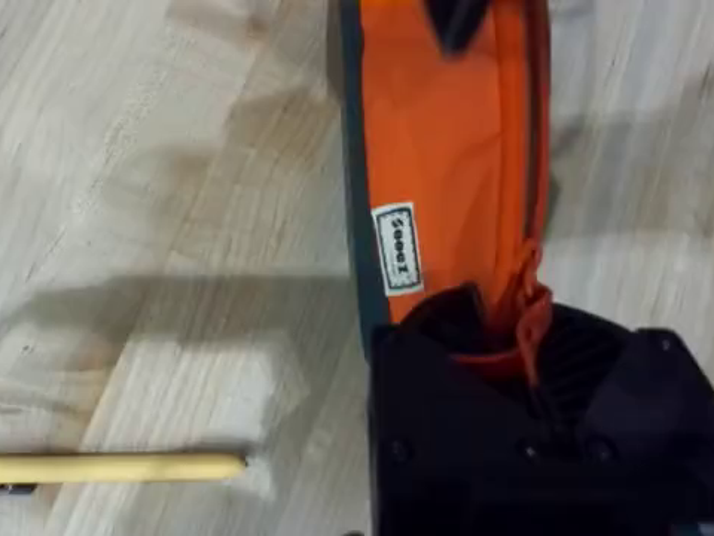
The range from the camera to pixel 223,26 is 10.5 inches.
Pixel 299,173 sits 10.5 inches from the camera.
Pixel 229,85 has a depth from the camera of 10.4 inches.
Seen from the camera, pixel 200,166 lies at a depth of 10.1 inches.
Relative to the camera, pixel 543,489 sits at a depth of 4.0 inches.
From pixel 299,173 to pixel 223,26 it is 3.2 inches.
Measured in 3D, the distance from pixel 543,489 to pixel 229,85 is 9.0 inches.
